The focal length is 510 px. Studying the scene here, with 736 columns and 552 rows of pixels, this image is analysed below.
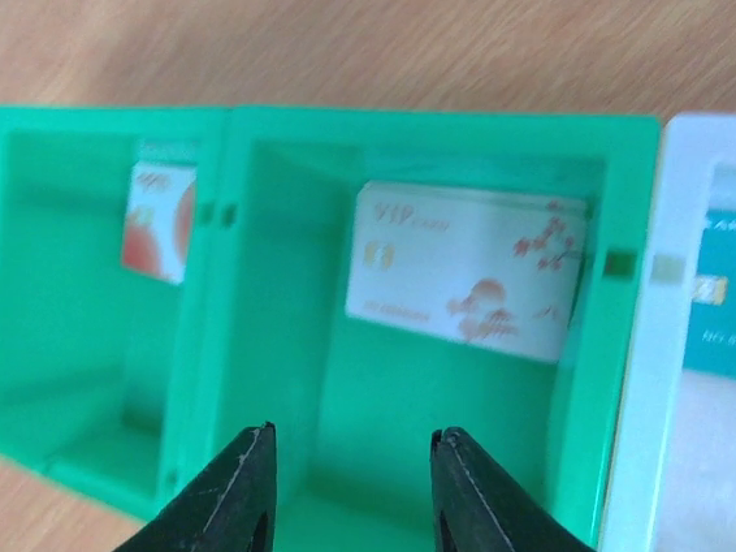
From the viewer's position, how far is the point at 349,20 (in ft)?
0.751

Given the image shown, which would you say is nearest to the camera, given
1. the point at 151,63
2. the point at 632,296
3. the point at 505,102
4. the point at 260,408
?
the point at 632,296

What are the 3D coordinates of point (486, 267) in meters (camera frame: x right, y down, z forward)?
(0.044, -0.003, 0.192)

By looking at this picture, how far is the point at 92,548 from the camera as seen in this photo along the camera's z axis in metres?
0.285

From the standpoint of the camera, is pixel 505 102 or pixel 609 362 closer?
pixel 609 362

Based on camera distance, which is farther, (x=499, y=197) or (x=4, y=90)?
(x=4, y=90)

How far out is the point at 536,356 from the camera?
0.185 m

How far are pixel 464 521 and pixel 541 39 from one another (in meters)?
0.187

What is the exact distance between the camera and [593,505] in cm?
11.9

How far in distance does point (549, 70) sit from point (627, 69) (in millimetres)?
27

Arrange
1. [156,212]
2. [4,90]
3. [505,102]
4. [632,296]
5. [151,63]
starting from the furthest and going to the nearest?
[4,90]
[151,63]
[156,212]
[505,102]
[632,296]

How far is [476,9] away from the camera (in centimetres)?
20.8

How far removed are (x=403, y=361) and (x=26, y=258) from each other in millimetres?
168

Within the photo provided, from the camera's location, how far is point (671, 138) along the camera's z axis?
0.378 ft

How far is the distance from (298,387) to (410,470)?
0.058 meters

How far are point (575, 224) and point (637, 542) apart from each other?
0.330 ft

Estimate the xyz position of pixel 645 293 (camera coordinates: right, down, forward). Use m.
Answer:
(0.063, 0.004, 0.117)

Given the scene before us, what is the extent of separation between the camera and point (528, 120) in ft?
0.414

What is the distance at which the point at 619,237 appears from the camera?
11.9 cm

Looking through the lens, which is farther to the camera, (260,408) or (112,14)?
(112,14)

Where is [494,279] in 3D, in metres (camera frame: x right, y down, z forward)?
(0.047, 0.001, 0.191)

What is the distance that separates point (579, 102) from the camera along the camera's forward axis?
195 mm

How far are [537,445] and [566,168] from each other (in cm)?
10.8
